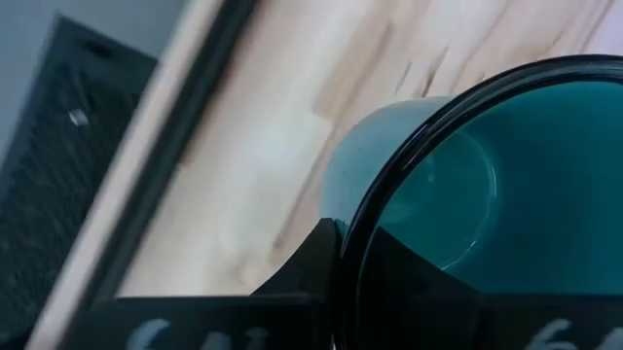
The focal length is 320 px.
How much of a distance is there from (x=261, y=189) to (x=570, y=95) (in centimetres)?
20.2

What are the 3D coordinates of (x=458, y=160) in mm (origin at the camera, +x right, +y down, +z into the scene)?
(72, -9, 158)

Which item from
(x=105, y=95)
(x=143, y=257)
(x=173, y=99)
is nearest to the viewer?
(x=173, y=99)

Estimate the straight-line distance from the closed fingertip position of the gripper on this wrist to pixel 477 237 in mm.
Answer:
92

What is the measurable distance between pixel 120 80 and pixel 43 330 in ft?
1.282

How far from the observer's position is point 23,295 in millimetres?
524

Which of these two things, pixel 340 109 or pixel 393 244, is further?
pixel 340 109

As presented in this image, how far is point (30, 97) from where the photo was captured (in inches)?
19.81

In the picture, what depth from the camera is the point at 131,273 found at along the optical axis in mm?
255

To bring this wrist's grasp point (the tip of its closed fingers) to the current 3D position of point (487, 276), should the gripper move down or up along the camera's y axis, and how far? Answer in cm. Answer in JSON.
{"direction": "down", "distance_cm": 2.8}

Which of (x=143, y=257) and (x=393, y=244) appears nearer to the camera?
(x=393, y=244)

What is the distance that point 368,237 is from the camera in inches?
3.19

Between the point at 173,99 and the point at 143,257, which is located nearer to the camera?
the point at 173,99

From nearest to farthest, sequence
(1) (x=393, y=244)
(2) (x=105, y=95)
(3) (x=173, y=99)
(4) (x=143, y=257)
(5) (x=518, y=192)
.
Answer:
(1) (x=393, y=244) < (5) (x=518, y=192) < (3) (x=173, y=99) < (4) (x=143, y=257) < (2) (x=105, y=95)

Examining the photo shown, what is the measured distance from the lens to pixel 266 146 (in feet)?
0.824

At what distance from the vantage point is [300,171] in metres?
0.253

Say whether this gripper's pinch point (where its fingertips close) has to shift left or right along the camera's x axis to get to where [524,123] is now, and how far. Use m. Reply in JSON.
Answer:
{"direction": "right", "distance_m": 0.074}

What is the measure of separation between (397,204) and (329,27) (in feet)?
0.524

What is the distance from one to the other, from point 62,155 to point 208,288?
432 mm

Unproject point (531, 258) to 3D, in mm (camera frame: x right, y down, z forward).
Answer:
(97, 36, 140)

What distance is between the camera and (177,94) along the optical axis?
232 mm

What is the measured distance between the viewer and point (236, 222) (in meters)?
0.255

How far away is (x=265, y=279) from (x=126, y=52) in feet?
1.503

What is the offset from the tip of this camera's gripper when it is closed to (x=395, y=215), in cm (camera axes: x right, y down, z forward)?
(3.1, 0.0, 5.2)

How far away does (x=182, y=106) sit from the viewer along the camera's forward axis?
0.770 feet

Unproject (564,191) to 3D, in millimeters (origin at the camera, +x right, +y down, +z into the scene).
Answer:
(105, 5, 132)

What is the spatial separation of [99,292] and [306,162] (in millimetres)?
191
